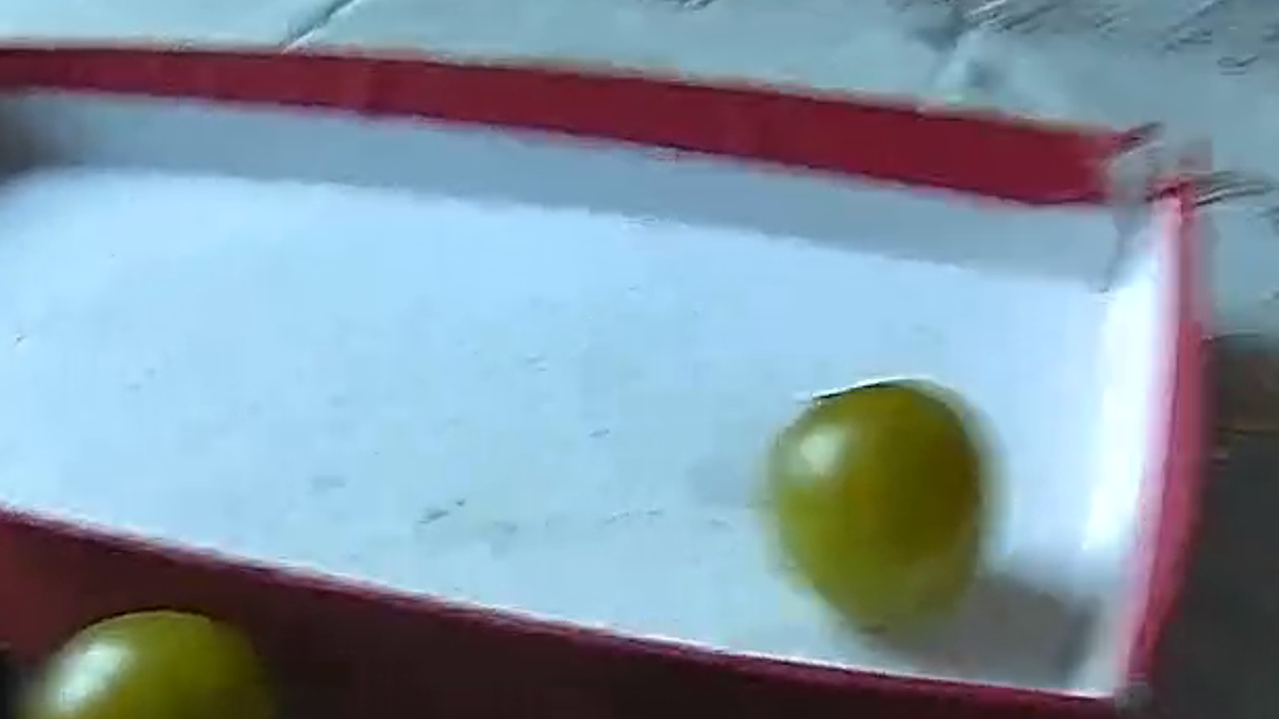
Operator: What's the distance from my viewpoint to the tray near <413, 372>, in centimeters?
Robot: Maybe 29.7 cm.
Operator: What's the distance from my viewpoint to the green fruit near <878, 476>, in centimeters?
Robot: Maybe 20.9 cm.
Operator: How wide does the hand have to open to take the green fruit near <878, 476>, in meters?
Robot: About 0.031 m across.
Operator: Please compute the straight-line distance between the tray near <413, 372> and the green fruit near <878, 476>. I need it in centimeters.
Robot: Roughly 11.3 cm in a straight line.
